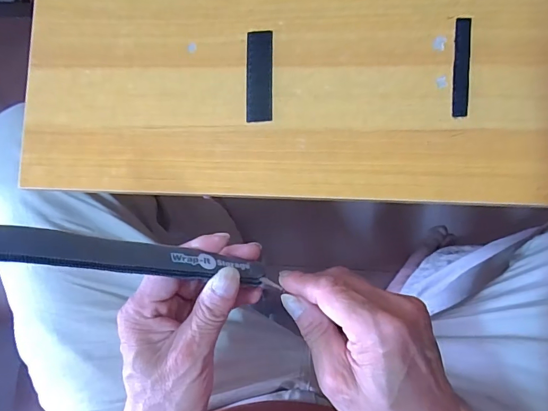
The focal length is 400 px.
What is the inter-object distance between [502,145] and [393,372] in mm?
173

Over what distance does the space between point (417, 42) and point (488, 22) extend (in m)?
0.05

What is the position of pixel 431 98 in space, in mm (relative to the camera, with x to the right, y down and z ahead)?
(111, -76, 292)

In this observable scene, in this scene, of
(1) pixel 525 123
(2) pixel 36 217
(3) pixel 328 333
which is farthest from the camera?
(2) pixel 36 217

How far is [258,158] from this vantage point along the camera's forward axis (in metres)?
0.30

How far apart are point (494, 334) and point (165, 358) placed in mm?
285

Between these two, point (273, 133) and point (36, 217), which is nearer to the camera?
point (273, 133)

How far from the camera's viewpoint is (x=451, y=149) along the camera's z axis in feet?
0.94

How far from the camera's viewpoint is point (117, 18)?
0.32 meters

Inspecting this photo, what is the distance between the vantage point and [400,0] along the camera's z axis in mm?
297

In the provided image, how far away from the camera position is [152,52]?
1.029 feet

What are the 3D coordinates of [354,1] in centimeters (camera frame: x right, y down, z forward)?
(5.9, -15.0, 30.1)

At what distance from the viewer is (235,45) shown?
1.007 feet

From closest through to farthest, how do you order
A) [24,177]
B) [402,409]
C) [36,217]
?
[402,409], [24,177], [36,217]

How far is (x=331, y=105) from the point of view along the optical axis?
29.5 cm

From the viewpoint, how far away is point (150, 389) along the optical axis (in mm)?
242

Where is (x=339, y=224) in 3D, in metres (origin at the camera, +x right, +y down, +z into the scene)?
(0.136, 0.040, 0.846)

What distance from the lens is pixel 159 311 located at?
0.842 feet

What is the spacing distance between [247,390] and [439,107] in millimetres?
274

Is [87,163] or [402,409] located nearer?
[402,409]

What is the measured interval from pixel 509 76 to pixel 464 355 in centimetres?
22.9

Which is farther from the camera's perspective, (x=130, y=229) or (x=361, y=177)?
(x=130, y=229)

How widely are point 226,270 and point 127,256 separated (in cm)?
6.0
